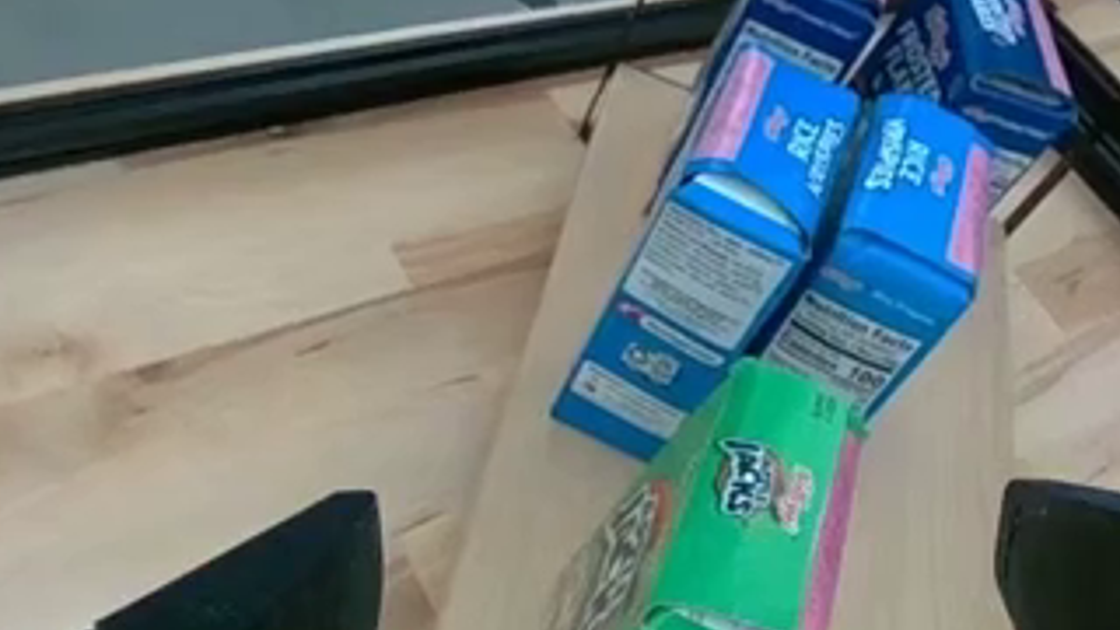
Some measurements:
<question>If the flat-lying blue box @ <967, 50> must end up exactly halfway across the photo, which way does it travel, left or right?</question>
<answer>left</answer>
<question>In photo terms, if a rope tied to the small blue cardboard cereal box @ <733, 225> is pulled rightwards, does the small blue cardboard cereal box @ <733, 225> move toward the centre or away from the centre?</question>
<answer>away from the centre</answer>
